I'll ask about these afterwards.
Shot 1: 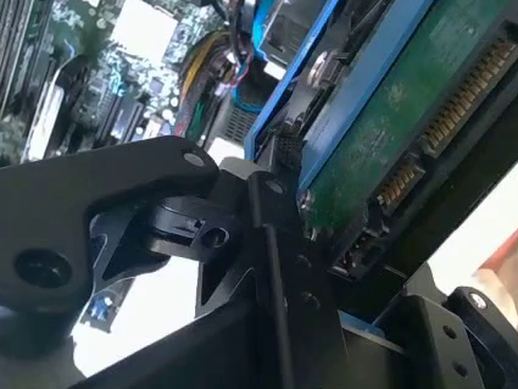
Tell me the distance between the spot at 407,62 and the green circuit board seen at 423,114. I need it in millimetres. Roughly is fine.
19 millimeters
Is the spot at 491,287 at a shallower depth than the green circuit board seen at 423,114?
No
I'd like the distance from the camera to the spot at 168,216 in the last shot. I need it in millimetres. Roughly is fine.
101 millimeters
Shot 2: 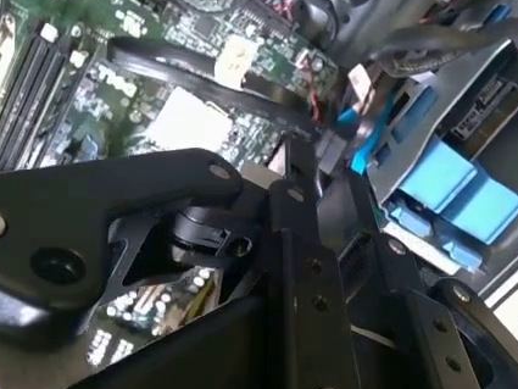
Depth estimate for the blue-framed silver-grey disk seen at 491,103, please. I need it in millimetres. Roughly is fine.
189 millimeters
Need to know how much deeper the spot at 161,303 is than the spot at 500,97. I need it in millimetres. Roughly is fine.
209 millimeters
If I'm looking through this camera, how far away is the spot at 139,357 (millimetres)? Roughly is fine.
68 millimeters
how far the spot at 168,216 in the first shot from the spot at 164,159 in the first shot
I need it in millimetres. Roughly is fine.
12 millimeters
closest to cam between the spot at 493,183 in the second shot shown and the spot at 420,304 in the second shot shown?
The spot at 420,304 in the second shot shown
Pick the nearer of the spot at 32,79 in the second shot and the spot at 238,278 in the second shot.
The spot at 238,278 in the second shot
